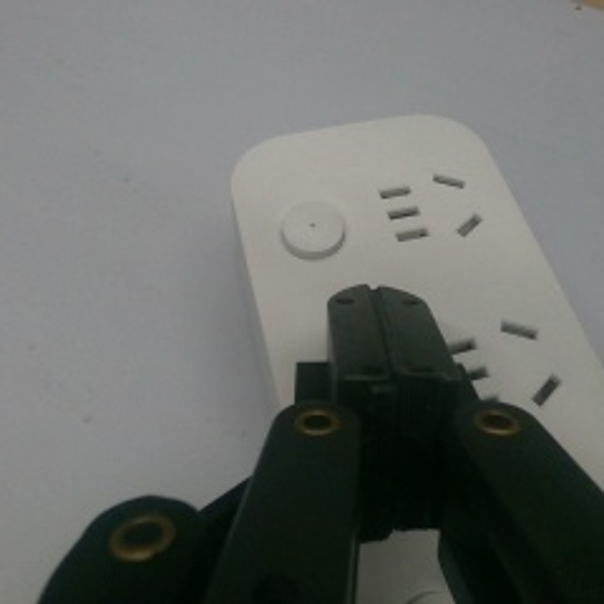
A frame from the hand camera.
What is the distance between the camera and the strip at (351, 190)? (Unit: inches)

~5.2 in

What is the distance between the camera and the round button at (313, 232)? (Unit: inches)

~4.9 in

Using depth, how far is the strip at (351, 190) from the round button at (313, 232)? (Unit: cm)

~1.7 cm

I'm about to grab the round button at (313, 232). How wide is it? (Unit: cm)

~1.4 cm

